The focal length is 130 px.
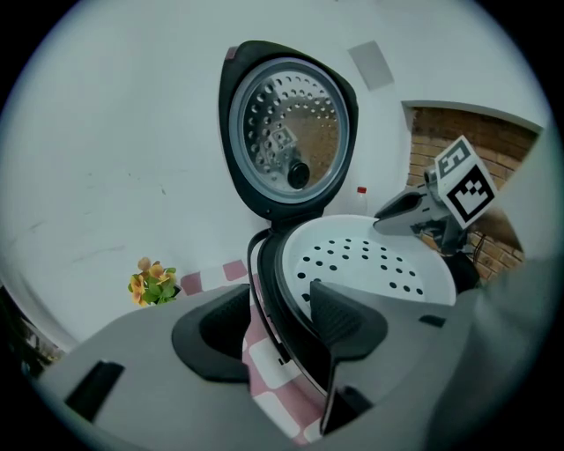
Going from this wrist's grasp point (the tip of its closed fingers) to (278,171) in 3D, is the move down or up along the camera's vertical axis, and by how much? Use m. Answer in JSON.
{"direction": "up", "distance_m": 0.132}

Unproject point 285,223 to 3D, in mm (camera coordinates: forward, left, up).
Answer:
(230, -10, -2)

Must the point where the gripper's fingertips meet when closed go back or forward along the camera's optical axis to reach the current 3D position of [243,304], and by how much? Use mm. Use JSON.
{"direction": "back", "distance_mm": 30}

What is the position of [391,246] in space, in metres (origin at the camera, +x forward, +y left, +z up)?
(0.185, -0.192, -0.042)

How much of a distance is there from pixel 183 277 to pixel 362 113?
3.191ft

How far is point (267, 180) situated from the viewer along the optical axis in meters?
0.194

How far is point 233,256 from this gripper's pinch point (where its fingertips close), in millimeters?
342

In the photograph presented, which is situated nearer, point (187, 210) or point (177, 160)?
point (177, 160)

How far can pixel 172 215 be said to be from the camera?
28.1 centimetres

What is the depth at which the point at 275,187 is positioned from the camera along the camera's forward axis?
206 mm

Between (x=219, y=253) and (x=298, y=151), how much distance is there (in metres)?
0.350

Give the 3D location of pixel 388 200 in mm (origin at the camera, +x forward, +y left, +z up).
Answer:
(542, -536, 106)

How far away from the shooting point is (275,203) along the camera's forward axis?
0.681 feet

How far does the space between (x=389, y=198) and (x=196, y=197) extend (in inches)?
30.88

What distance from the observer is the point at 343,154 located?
9.57 inches

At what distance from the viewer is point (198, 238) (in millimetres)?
335

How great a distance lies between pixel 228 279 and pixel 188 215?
0.208 m

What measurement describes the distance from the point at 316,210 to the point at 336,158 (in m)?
0.116

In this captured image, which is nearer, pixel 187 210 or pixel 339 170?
pixel 339 170

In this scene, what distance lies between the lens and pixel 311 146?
207 mm

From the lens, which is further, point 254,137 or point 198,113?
point 198,113

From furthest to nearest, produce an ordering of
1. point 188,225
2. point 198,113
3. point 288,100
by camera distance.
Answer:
point 188,225 → point 198,113 → point 288,100

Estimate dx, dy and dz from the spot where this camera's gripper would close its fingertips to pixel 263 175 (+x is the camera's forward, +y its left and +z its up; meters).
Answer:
(0.077, 0.032, 0.121)

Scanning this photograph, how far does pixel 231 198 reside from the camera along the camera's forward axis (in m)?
0.342

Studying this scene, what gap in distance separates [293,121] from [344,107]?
12.1 cm

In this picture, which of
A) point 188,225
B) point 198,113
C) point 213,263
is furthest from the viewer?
point 213,263

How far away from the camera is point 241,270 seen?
1.254 feet
